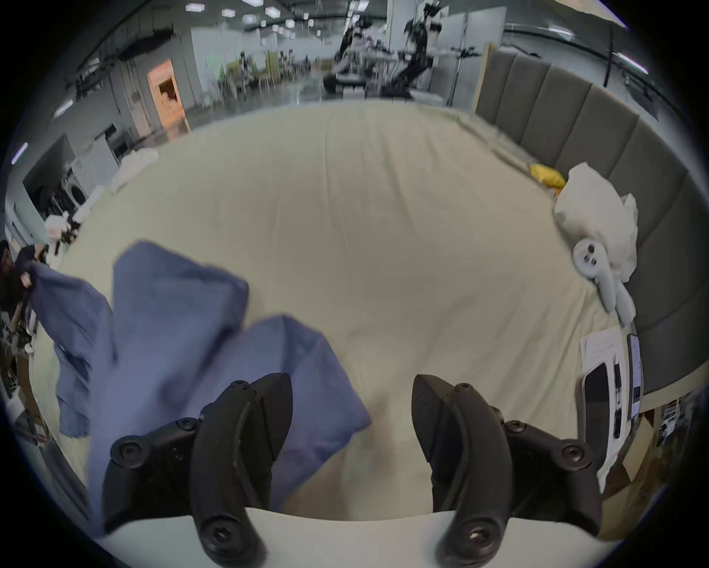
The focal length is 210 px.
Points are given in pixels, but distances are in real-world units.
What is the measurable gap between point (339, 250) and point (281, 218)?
79 mm

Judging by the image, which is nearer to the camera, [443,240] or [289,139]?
[443,240]

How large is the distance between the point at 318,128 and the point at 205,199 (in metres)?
0.27

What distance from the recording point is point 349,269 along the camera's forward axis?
182mm

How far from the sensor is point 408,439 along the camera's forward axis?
0.12 m

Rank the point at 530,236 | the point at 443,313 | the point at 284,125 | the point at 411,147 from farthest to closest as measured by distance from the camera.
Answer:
1. the point at 284,125
2. the point at 411,147
3. the point at 530,236
4. the point at 443,313

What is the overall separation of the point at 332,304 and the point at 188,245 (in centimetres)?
18.8

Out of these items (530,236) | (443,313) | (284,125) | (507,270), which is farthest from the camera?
(284,125)

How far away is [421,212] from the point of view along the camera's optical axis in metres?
0.23

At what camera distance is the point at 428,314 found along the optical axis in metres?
0.16

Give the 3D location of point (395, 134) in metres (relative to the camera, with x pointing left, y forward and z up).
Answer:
(-0.081, 0.346, 0.300)

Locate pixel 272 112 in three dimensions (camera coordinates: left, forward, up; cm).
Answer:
(24.9, 46.3, 52.1)

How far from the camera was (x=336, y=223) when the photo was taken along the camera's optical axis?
210 mm

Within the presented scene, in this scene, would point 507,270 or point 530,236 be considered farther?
point 530,236

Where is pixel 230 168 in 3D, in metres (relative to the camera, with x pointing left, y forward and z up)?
(0.209, 0.277, 0.195)

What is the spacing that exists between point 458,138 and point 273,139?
409 mm

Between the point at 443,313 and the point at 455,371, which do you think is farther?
the point at 443,313

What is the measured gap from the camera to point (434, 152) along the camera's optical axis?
314mm

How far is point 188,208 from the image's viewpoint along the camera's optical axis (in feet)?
0.74

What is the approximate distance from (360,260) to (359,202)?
8.3 centimetres

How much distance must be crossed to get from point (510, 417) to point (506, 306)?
0.339 feet

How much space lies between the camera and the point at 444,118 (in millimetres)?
453

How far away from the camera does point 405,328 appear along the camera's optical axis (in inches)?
6.15
